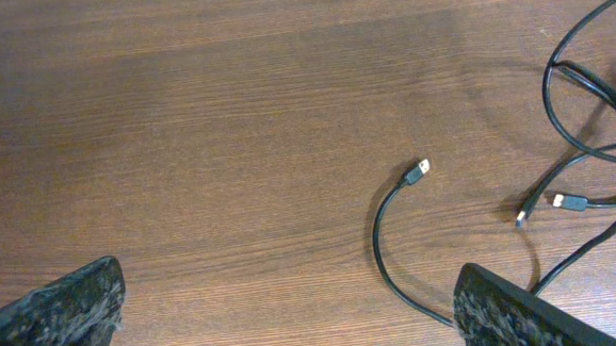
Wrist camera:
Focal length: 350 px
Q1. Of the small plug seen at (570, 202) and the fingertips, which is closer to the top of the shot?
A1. the small plug seen at (570, 202)

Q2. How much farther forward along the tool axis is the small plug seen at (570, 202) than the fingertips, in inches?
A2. 8.5 inches

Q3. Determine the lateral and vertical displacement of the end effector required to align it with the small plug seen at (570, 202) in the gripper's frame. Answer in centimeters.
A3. 27.4 centimeters to the right, then 11.9 centimeters down

